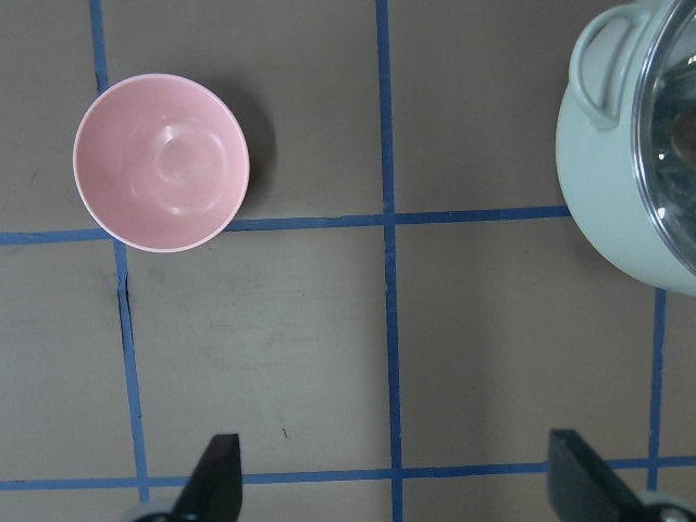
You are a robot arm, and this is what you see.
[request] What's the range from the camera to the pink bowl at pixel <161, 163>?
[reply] approx. 0.432 metres
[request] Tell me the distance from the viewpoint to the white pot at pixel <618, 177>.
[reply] approx. 0.323 metres
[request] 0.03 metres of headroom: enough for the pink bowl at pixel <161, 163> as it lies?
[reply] no
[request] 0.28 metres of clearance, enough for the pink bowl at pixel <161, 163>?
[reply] yes
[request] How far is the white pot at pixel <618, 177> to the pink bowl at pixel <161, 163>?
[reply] approx. 0.354 metres
